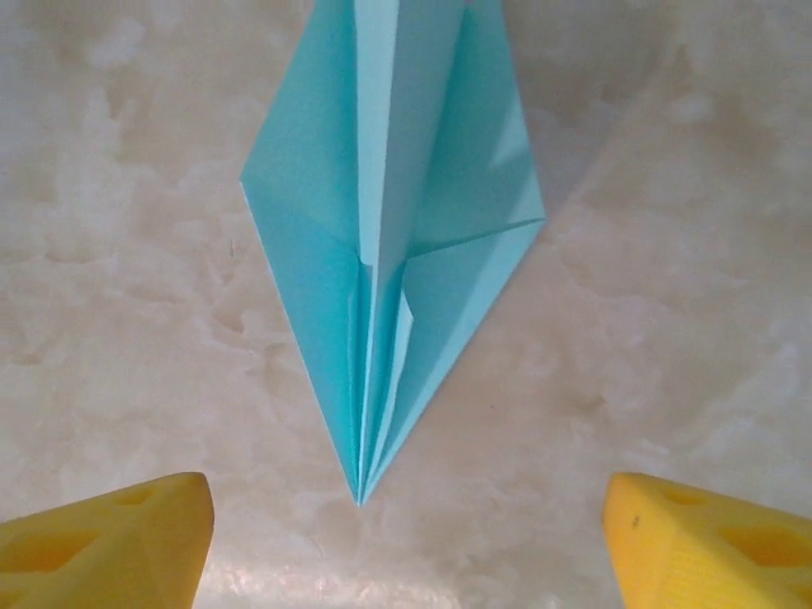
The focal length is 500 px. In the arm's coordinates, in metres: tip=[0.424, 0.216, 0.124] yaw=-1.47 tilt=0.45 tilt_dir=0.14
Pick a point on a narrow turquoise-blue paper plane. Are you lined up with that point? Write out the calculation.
Narrow turquoise-blue paper plane: at (390, 183)
Where the gripper would land: (411, 398)
Offset right in the image ≈ -0.007 m
Offset up in the image ≈ 0.076 m
Image right, in the arm's axes = (cos(yaw), sin(yaw)) = (cos(-1.47), sin(-1.47)) = (0.101, -0.995)
Image up, in the arm's axes = (-sin(yaw), cos(yaw)) = (0.995, 0.101)
Move = offset right * image right + offset up * image up = -0.007 * (0.101, -0.995) + 0.076 * (0.995, 0.101) = (0.075, 0.015) m
New position = tip + move = (0.424, 0.216) + (0.075, 0.015) = (0.499, 0.231) m
Distance to move = sqrt(0.075^2 + 0.015^2) = 0.076 m
Lined up (within 0.02 m)? 0.076 >= 0.02, so no
